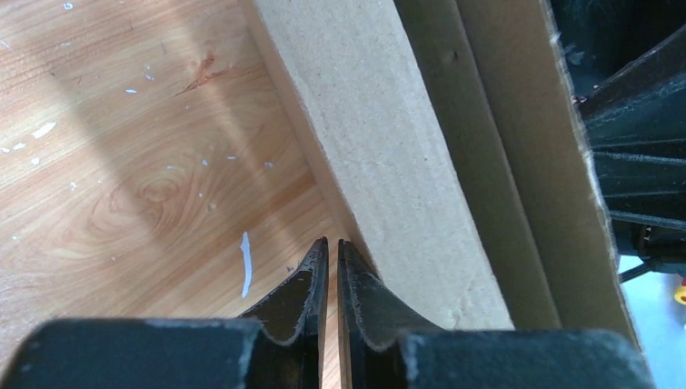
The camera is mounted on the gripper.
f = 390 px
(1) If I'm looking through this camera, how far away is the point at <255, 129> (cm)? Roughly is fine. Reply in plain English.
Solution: The picture puts the point at <255, 129> at a depth of 21cm.
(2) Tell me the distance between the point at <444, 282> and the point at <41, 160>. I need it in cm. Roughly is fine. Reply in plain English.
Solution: The distance of the point at <444, 282> from the point at <41, 160> is about 16cm.
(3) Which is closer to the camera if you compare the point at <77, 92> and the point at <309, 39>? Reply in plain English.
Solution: The point at <77, 92> and the point at <309, 39> differ in depth, and the closer of them is the point at <309, 39>.
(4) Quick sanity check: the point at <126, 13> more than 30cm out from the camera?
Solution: no
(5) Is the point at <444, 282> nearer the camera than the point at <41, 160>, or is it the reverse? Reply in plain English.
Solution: Of the point at <444, 282> and the point at <41, 160>, the camera is closer to the point at <444, 282>.
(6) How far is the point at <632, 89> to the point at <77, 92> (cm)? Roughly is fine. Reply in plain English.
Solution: The real-world distance between the point at <632, 89> and the point at <77, 92> is approximately 20cm.
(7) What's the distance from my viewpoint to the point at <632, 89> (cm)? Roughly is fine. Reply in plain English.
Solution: The point at <632, 89> appears at a camera distance of 11cm.
